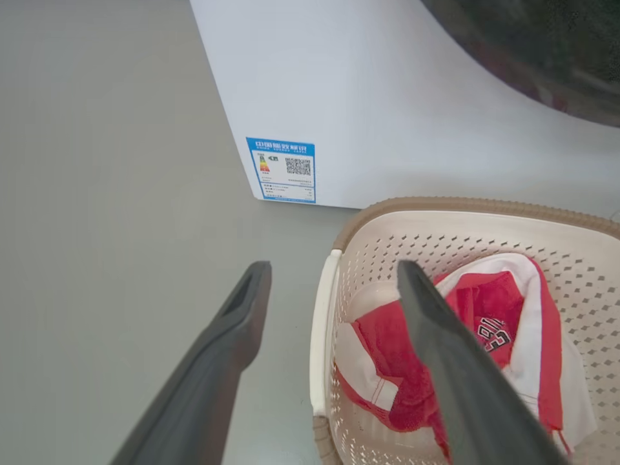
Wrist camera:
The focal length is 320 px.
[INFO] nearest to cam (pixel (520, 309)|pixel (49, 257)): pixel (520, 309)
[INFO] pixel (229, 227) distance to camera (centimetres): 44.6
[INFO] less depth (pixel (332, 422) vs pixel (141, 193)): pixel (332, 422)
